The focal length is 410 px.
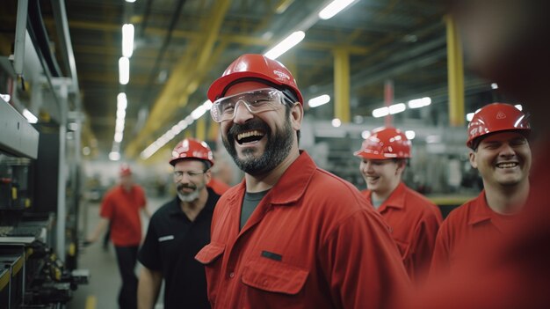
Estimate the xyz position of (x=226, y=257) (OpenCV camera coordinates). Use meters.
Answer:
(-0.19, 0.41, 1.66)

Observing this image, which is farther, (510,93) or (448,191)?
(448,191)

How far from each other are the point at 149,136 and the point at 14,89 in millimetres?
22583

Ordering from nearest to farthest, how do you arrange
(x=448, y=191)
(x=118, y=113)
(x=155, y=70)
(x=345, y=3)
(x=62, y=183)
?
1. (x=62, y=183)
2. (x=345, y=3)
3. (x=448, y=191)
4. (x=155, y=70)
5. (x=118, y=113)

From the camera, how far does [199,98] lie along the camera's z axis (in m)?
15.1

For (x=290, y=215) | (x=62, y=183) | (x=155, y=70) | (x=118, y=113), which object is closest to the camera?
(x=290, y=215)

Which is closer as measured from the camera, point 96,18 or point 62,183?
point 62,183

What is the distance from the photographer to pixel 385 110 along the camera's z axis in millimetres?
14836

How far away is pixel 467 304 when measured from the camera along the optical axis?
0.53 m

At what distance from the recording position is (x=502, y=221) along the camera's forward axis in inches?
83.0

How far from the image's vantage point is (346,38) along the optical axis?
1161 cm

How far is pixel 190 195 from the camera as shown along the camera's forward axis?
3105 millimetres

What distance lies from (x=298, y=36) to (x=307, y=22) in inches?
15.0

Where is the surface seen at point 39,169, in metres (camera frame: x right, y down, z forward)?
(-2.38, 0.15, 4.19)

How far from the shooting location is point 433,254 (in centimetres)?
237

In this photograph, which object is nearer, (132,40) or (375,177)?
(375,177)

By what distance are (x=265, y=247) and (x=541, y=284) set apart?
3.43ft

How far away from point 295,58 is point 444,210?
7516mm

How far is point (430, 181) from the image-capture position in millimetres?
8234

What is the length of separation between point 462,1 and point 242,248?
1.31m

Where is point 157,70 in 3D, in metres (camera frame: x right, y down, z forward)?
(-3.75, -2.67, 13.23)

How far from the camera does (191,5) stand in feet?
31.3

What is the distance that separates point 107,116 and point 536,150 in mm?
25644
